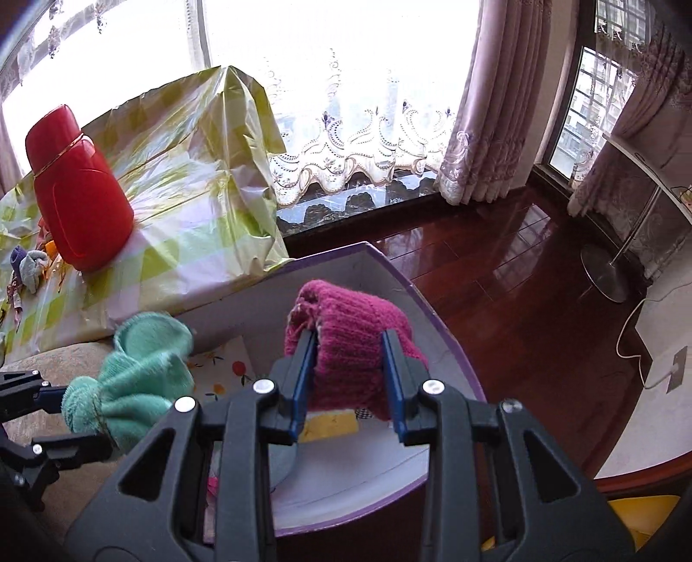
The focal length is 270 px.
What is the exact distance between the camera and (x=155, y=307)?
22.0cm

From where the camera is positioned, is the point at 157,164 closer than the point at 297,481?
No

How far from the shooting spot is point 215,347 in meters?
0.311

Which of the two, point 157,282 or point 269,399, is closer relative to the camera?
point 269,399

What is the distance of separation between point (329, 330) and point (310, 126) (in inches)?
35.97

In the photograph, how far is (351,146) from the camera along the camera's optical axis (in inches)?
38.18

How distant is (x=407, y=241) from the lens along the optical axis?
1.179 meters

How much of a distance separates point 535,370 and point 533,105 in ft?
3.594

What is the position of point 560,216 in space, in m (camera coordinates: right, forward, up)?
(1.417, 1.347, 0.352)

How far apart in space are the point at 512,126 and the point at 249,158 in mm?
1098

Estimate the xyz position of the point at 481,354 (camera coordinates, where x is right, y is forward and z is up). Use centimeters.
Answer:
(47.1, 83.4, -30.4)

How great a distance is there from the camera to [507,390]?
737 mm

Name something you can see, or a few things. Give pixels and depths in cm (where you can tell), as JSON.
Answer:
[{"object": "box", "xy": [389, 277], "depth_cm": 30.2}, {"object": "green sock", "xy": [143, 376]}, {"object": "yellow-checked cloth", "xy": [195, 208], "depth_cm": 31.7}, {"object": "magenta sock", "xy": [350, 333], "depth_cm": 10.8}, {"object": "red flask", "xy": [78, 190]}]

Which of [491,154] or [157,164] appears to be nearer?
[157,164]

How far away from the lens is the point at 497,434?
2.37 inches

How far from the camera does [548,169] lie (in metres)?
1.424

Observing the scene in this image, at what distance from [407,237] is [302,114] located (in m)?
0.699

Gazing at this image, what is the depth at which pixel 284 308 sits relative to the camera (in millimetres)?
334
